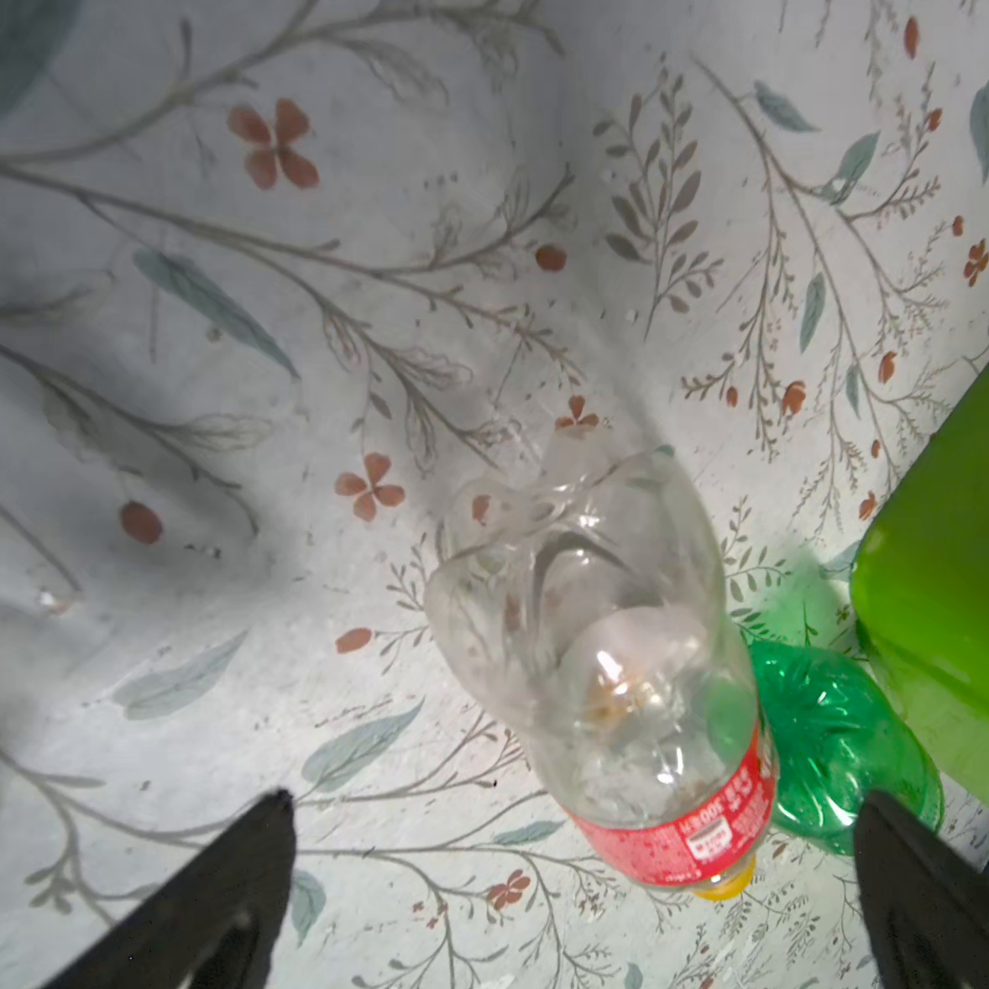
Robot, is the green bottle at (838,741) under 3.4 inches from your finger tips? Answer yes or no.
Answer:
no
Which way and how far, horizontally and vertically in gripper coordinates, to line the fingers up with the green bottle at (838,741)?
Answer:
right by 3.5 inches; down by 2.3 inches
